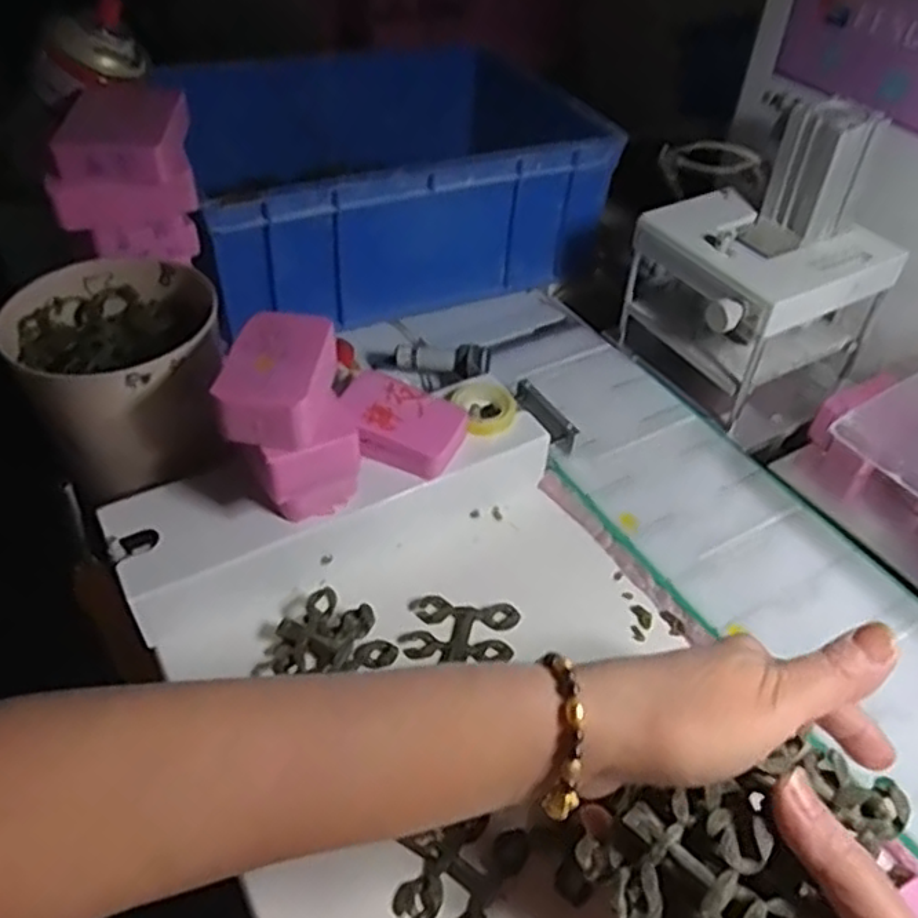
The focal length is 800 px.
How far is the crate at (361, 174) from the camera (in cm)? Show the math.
Edges: (193, 172), (626, 141)
Actual span ≈ 37.2 cm
Apparent span = sqrt((626 - 193)^2 + (172 - 141)^2) = 434 px
Distance = focal length * actual span / apparent span = 800 * 37.2 / 434 = 68.6 cm
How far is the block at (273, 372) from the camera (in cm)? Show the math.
Edges: (273, 312), (274, 449)
Actual span ≈ 6.9 cm
Apparent span = sqrt((274 - 273)^2 + (449 - 312)^2) = 137 px
Distance = focal length * actual span / apparent span = 800 * 6.9 / 137 = 40.3 cm
